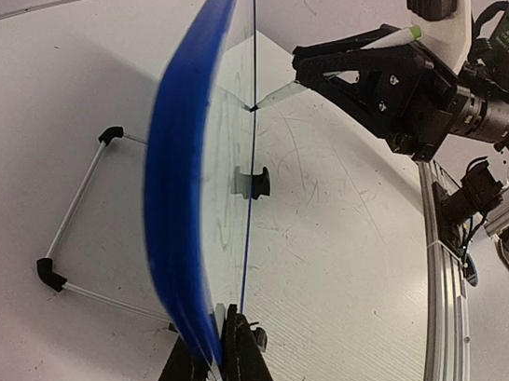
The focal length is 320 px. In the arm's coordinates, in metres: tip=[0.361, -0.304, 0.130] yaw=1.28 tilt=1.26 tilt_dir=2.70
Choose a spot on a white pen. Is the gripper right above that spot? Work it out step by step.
White pen: at (405, 35)
Spot straight below the gripper: (135, 367)
Gap right in the image ≈ 0.097 m
Gap up in the image ≈ 0.156 m
Image right, in the arm's axes = (cos(yaw), sin(yaw)) = (cos(1.28), sin(1.28)) = (0.287, 0.958)
Image up, in the arm's axes = (-sin(yaw), cos(yaw)) = (-0.958, 0.287)
Move = gap right * image right + gap up * image up = 0.097 * (0.287, 0.958) + 0.156 * (-0.958, 0.287) = (-0.122, 0.138) m
Target = tip + move = (0.361, -0.304) + (-0.122, 0.138) = (0.239, -0.166) m
Length of the move = sqrt((-0.122)^2 + 0.138^2) = 0.184 m
Lined up (within 0.02 m)? 0.184 >= 0.02, so no
